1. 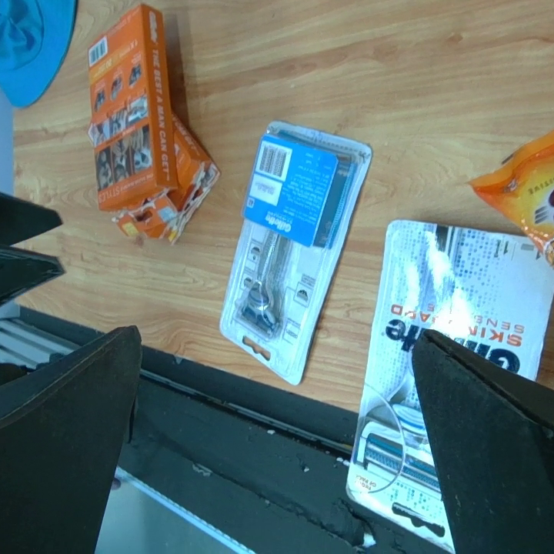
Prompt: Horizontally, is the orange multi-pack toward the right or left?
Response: left

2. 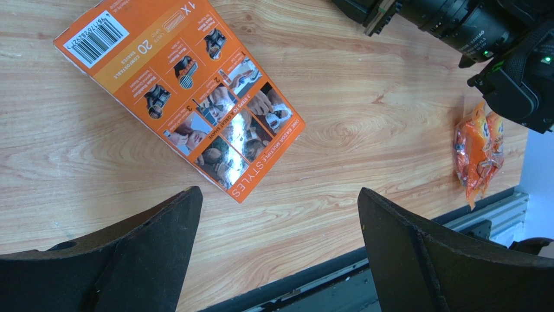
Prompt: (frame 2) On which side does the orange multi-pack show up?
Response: left

